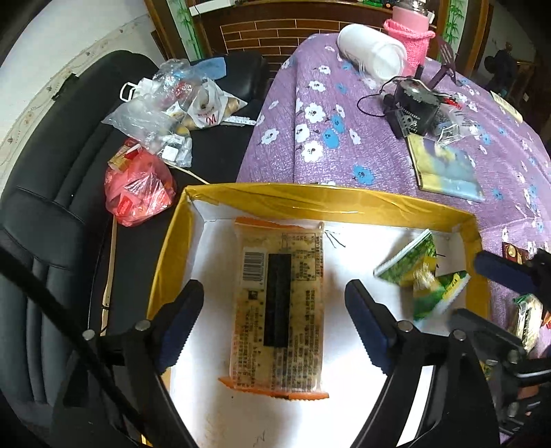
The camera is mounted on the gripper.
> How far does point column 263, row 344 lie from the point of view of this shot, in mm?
approx. 113 mm
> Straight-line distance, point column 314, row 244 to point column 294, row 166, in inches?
approx. 3 in
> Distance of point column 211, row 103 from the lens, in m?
approx. 0.64 m
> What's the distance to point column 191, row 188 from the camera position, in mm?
approx. 134 mm
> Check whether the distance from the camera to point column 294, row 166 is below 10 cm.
no
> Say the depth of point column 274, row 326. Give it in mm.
approx. 117 mm
